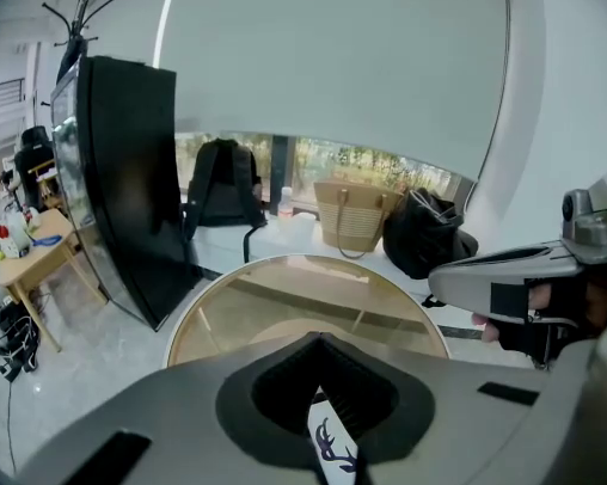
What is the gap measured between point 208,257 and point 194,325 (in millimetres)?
609

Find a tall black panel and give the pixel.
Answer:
[128, 192]

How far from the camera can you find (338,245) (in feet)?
2.338

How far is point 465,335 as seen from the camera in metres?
0.721

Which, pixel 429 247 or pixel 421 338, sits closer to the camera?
pixel 421 338

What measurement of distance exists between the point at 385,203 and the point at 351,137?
288 mm

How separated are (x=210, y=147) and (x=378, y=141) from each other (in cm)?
70.8

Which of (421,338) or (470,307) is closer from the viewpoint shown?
(470,307)

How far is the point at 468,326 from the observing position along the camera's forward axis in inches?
27.28

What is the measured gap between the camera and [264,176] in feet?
2.999

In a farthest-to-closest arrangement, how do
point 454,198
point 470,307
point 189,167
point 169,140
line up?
point 189,167, point 454,198, point 169,140, point 470,307

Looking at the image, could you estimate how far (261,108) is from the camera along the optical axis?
0.647 meters

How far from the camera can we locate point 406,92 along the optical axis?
0.488 meters

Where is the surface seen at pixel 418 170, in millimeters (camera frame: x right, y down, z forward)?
(635, -408, 851)

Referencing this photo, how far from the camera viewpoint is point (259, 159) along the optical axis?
2.867 feet

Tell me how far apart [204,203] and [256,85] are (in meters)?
0.539

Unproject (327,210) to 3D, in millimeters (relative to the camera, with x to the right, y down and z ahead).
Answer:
(92, -121, 674)

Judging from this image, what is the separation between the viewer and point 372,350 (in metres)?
0.072
